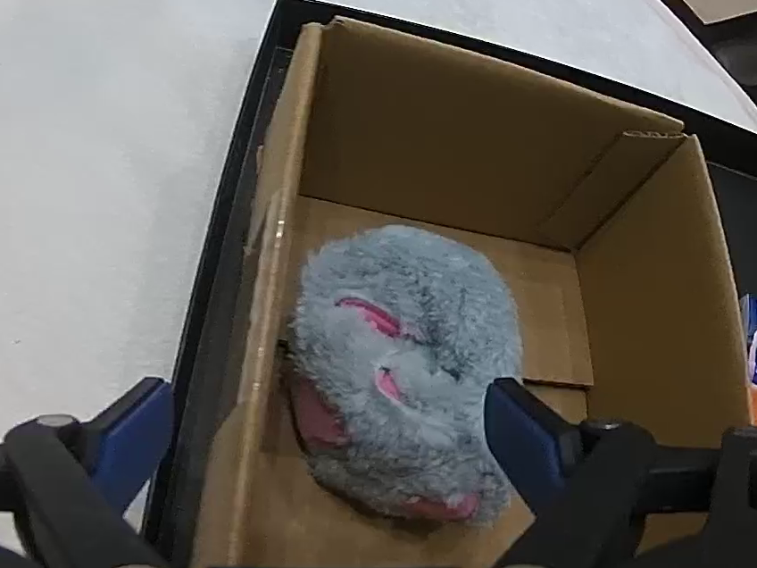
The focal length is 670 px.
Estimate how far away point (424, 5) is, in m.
0.40
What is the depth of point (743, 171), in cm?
37.1
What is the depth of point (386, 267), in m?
0.20
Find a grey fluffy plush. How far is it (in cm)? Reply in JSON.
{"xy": [411, 446], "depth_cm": 17.6}
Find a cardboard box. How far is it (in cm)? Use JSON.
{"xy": [585, 196], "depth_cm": 25.4}
